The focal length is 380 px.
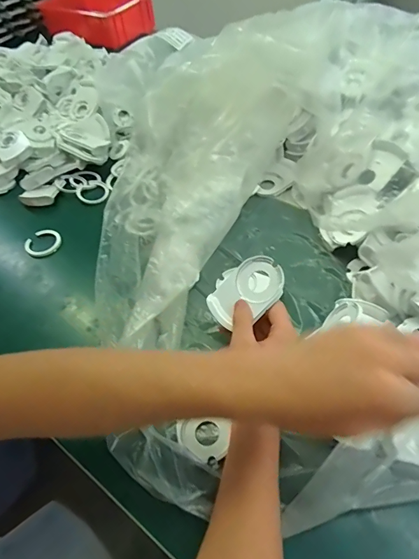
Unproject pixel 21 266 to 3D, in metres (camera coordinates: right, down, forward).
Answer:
(-0.268, -0.019, 0.548)

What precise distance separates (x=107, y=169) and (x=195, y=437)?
0.501 meters

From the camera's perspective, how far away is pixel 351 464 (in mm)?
330

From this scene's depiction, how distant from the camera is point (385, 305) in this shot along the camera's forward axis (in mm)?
433

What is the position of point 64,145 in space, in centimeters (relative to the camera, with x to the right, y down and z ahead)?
(-25.0, -23.1, 66.1)

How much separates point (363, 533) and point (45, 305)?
0.423 m

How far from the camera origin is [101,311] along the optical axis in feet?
1.538

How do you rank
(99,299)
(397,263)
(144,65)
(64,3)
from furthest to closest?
(64,3) > (144,65) > (99,299) > (397,263)

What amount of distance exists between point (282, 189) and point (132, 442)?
0.438 metres

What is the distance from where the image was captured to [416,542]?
0.316 meters

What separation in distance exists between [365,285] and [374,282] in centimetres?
1.0

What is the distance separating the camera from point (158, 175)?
663 mm

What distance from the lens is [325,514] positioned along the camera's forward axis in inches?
12.52

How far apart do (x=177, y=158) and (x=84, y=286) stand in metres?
0.232

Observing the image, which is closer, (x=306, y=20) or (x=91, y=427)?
(x=91, y=427)

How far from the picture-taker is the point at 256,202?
0.607 meters

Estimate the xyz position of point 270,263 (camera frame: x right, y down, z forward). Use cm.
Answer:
(6.5, -1.7, 40.7)

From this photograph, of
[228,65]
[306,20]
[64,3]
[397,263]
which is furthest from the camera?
[64,3]

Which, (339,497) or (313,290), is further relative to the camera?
(313,290)

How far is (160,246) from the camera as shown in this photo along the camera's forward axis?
1.556 feet

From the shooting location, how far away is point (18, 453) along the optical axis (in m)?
0.911

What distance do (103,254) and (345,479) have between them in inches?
14.43

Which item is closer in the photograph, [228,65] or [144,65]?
[228,65]
